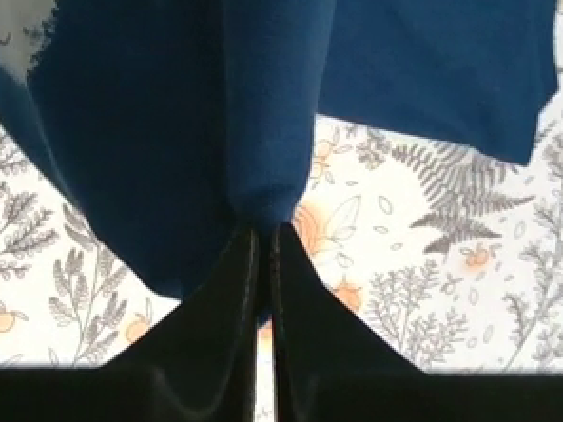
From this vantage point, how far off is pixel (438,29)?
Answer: Roughly 34 cm.
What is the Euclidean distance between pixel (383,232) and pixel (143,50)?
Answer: Roughly 24 cm.
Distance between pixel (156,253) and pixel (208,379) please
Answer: Roughly 9 cm.
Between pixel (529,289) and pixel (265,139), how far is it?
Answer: Roughly 34 cm.
